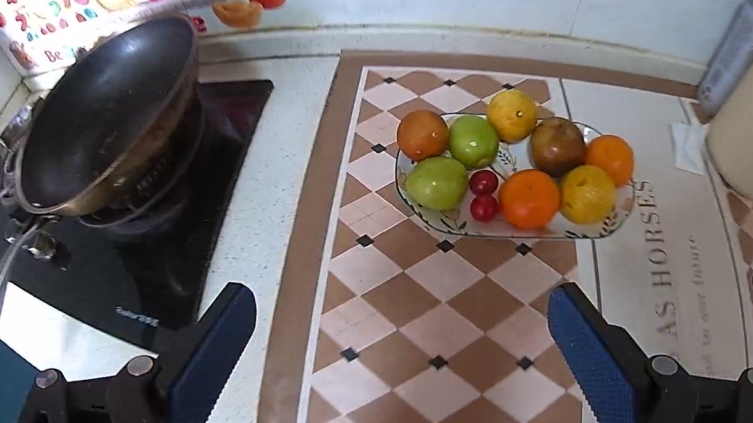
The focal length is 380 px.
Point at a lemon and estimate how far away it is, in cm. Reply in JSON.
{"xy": [512, 110], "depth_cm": 38.4}
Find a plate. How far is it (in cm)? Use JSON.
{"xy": [512, 157], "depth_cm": 43.2}
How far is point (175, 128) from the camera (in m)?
0.347
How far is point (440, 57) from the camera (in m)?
0.540
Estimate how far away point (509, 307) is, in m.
0.346
